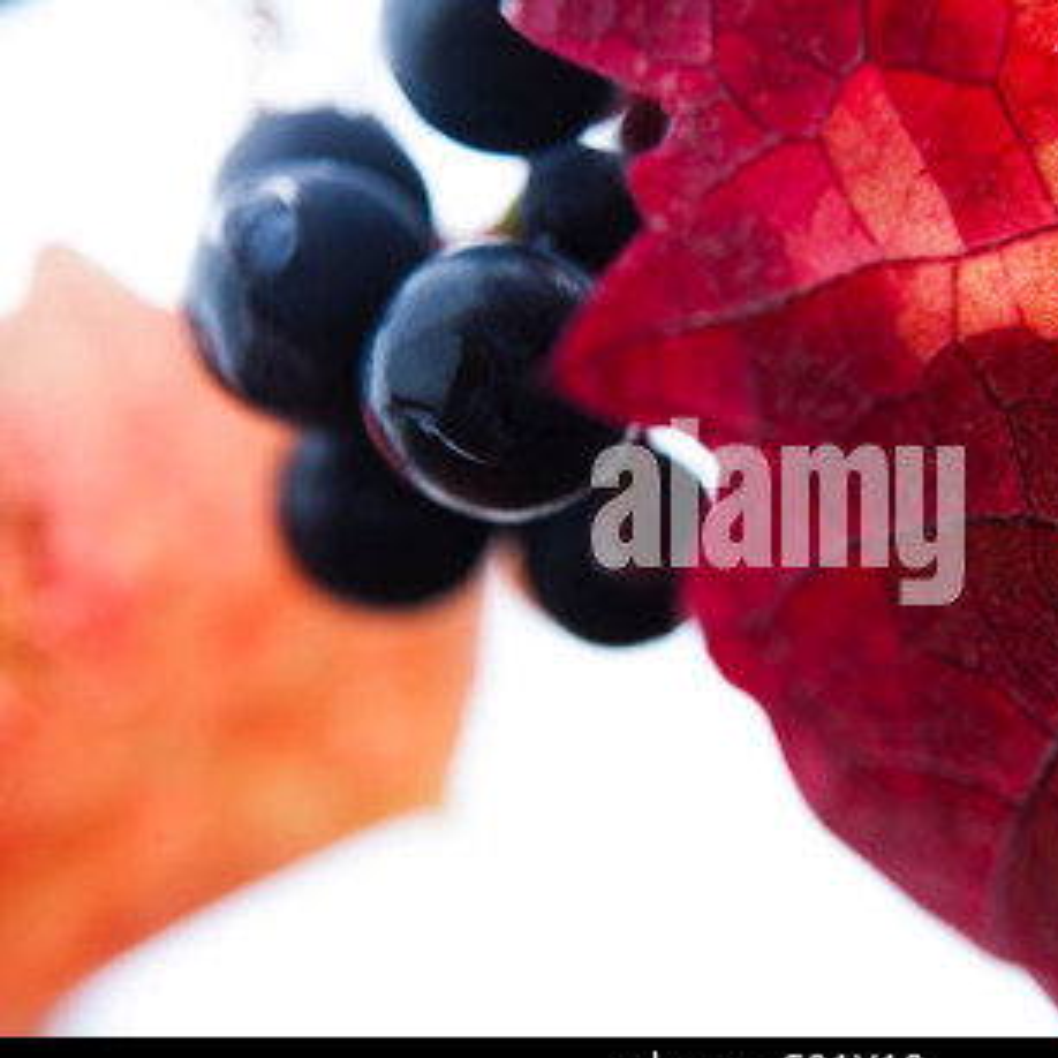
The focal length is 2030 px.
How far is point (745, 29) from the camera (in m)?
0.086
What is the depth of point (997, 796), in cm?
9.8
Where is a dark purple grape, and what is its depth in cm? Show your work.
Location: (482, 382)
Edge pixels: (465, 250), (503, 520)
Apparent size = sqrt((503 - 465)^2 + (520 - 250)^2) = 273 px
Physical size ≈ 1.4 cm
Distance from the camera = focal length * physical size / apparent size = 2030 * 1.4 / 273 = 10.4 cm
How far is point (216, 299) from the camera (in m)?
0.116
